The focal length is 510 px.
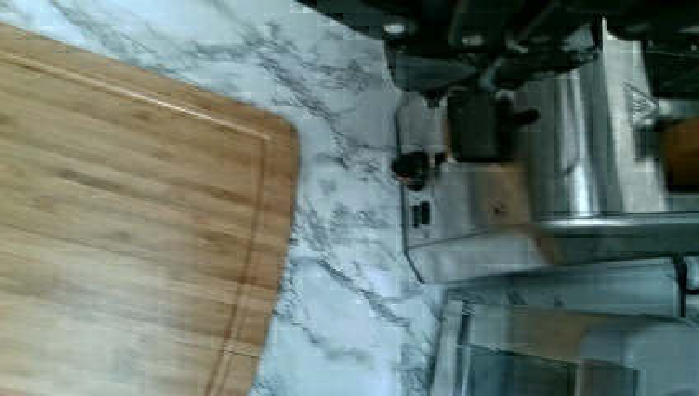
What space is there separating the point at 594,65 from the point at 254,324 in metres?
0.25

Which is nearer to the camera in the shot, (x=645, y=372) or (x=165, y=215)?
(x=645, y=372)

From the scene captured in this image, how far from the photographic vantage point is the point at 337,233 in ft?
1.27

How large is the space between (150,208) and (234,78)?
11.8 centimetres

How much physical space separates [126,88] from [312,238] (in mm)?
164

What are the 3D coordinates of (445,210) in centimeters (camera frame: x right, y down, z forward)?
(5.5, 1.1, 31.9)

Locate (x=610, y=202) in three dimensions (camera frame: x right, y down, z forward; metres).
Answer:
(0.119, 0.004, 0.240)

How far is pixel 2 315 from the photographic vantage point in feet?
0.97

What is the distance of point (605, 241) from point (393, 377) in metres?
0.20

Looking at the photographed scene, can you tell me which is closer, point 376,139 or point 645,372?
point 645,372

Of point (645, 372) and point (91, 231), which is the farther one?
point (91, 231)

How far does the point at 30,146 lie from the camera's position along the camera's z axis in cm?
31.6

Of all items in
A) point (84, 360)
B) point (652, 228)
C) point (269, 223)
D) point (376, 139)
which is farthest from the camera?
point (376, 139)

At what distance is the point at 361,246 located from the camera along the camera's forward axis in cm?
39.1

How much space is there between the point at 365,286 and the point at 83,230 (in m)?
0.20

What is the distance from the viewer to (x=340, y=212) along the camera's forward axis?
1.282 ft

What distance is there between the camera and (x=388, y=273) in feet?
1.29

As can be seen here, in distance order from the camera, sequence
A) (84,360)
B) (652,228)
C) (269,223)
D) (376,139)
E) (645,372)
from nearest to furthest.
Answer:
(645,372) < (652,228) < (84,360) < (269,223) < (376,139)

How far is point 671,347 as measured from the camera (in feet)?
0.63

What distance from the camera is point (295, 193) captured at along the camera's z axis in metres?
0.38

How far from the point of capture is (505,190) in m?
0.26

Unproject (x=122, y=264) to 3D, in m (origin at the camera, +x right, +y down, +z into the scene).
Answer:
(-0.147, 0.045, 0.321)

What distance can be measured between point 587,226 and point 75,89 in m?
0.32
